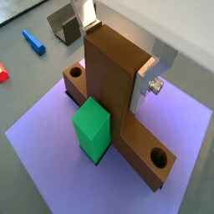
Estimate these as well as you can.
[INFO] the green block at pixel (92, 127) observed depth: 5.3 in
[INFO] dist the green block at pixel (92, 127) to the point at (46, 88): 8.5 in
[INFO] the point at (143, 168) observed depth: 6.1 in
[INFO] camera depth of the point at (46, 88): 12.0 in
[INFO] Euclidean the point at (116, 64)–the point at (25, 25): 17.8 in
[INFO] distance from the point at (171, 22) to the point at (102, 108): 3.8 in
